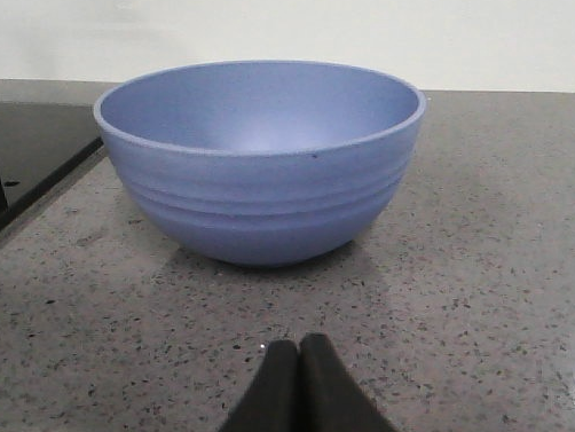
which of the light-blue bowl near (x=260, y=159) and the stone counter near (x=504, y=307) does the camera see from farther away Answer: stone counter
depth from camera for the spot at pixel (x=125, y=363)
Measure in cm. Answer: 20.9
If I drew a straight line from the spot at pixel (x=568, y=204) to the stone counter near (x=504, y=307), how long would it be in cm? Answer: 12.0
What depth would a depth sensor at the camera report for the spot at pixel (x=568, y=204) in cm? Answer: 32.3
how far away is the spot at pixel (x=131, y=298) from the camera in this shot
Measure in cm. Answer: 24.6
